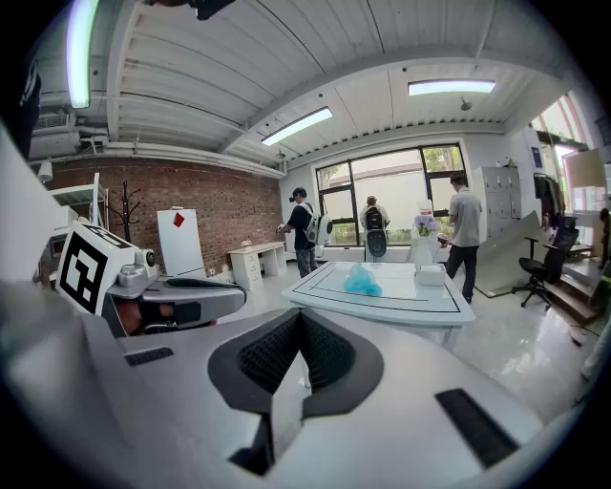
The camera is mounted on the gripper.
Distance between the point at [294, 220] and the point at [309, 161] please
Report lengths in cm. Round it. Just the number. 246
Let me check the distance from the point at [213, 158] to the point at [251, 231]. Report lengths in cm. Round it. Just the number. 180
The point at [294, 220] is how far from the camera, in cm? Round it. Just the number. 188
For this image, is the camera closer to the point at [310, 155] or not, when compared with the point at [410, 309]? No
